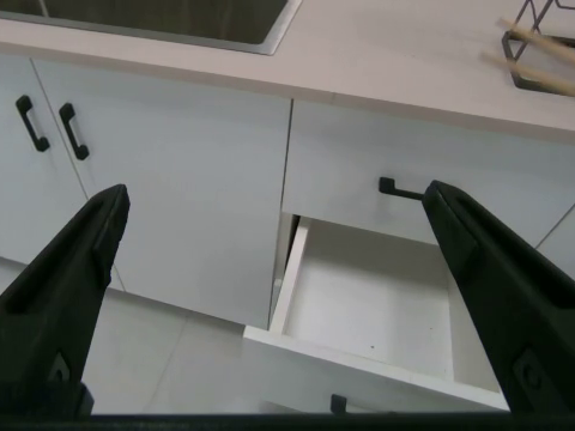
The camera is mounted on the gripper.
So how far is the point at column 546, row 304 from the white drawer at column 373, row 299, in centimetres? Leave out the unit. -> 69.1
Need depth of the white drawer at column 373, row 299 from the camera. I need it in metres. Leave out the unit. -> 0.753
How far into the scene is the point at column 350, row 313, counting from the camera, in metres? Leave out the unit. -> 0.732
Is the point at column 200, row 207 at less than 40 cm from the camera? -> No.
